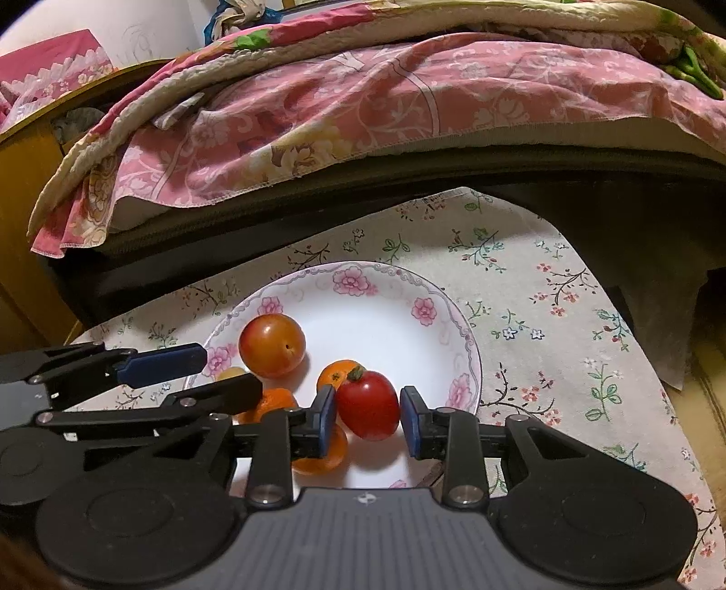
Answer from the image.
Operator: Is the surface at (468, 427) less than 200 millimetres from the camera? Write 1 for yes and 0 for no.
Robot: 1
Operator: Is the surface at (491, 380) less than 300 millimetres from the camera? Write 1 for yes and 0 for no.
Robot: 1
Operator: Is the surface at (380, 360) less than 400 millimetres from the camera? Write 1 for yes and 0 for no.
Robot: 1
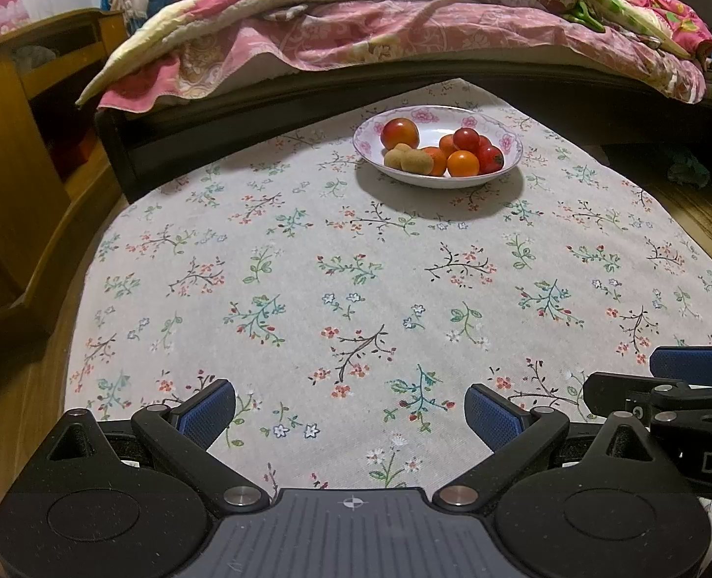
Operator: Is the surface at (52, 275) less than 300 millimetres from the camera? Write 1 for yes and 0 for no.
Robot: 0
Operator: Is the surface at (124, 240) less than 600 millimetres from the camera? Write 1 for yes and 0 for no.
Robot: 1
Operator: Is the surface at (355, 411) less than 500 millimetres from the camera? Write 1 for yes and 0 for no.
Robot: 1
